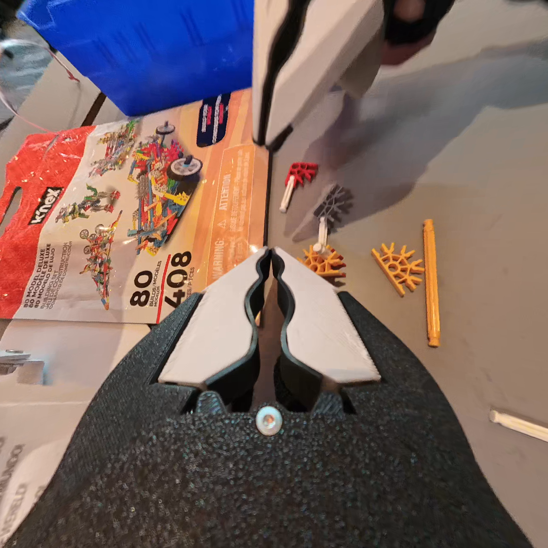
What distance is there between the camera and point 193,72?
0.238 m

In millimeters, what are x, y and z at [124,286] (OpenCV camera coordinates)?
(-132, 11, 203)

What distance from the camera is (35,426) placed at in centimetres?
8.3

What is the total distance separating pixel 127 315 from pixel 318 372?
7.30 inches

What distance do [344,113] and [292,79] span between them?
0.490 ft

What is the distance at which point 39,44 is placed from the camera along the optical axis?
217.4cm

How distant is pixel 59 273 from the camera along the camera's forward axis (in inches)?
8.95

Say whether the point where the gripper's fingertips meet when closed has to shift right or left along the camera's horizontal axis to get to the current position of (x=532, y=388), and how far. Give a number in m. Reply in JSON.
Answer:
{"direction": "right", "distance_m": 0.142}

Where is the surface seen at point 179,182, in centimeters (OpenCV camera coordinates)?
(-9.2, -8.9, 22.3)

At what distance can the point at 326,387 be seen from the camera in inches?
2.52

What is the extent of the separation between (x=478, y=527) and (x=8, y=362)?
27.6 cm

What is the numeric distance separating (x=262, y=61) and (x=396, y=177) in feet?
0.435

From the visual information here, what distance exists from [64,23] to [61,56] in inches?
11.71

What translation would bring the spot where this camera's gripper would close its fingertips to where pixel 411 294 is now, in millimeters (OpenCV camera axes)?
(93, 29, 3)

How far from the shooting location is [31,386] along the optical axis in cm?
8.5

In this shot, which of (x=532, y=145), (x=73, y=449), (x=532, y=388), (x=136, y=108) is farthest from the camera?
(x=136, y=108)

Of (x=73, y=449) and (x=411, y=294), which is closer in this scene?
(x=73, y=449)

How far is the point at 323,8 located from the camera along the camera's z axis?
8.7cm

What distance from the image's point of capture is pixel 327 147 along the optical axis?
0.209m

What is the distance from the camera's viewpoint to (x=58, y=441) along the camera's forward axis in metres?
0.086

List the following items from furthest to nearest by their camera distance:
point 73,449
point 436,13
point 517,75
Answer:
point 517,75, point 436,13, point 73,449

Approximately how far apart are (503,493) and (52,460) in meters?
0.204

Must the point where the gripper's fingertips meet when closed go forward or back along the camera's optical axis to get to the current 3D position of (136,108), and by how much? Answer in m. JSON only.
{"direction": "forward", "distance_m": 0.126}

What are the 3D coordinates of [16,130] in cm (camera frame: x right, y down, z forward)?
(-38.7, -21.6, 34.5)

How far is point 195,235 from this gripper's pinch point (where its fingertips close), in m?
0.081

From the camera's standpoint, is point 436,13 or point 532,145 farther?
point 532,145

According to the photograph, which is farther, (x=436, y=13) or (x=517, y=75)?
(x=517, y=75)
